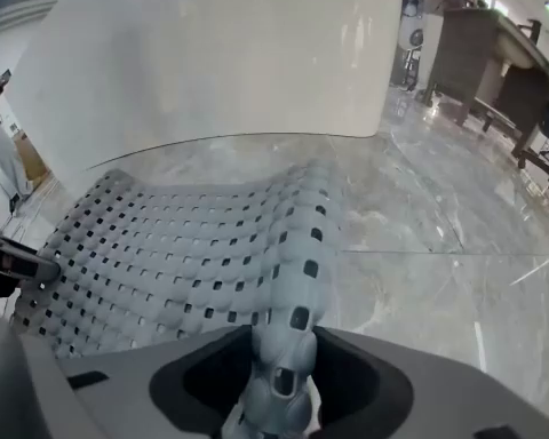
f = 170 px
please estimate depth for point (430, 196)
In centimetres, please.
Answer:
23.8cm.
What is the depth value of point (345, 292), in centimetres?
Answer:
15.1cm.
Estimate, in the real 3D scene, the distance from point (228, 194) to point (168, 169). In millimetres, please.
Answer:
246mm.
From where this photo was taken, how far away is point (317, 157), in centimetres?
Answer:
32.6cm.
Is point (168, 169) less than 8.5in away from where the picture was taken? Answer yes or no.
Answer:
No.
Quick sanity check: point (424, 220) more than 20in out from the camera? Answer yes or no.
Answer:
No.
